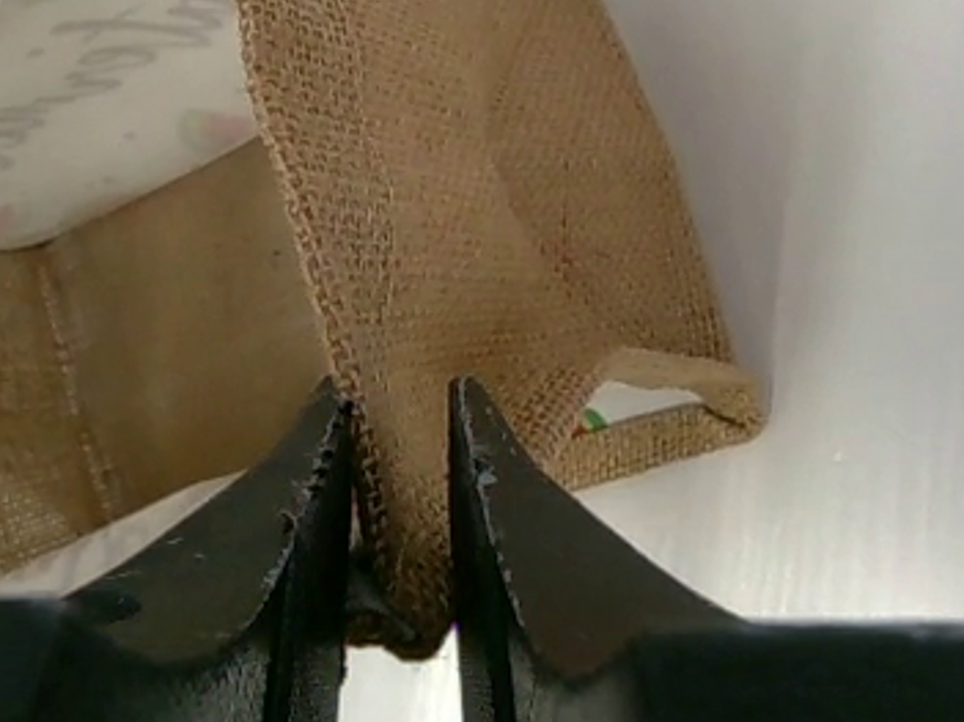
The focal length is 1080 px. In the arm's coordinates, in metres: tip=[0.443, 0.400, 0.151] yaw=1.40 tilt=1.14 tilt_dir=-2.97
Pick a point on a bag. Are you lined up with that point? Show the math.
Bag: pixel (328, 39)
Going straight down, the gripper lands at: (694, 404)
Gap right in the picture ≈ -0.004 m
Gap up in the picture ≈ 0.048 m
Picture right, in the arm's axes = (cos(yaw), sin(yaw)) = (cos(1.40), sin(1.40)) = (0.170, 0.985)
Picture up, in the arm's axes = (-sin(yaw), cos(yaw)) = (-0.985, 0.170)
Move = gap right * picture right + gap up * picture up = -0.004 * (0.170, 0.985) + 0.048 * (-0.985, 0.170) = (-0.048, 0.004) m
Target = tip + move = (0.443, 0.400) + (-0.048, 0.004) = (0.395, 0.404) m
Length of the move = sqrt((-0.048)^2 + 0.004^2) = 0.048 m
Lined up (within 0.02 m)? 0.048 >= 0.02, so no
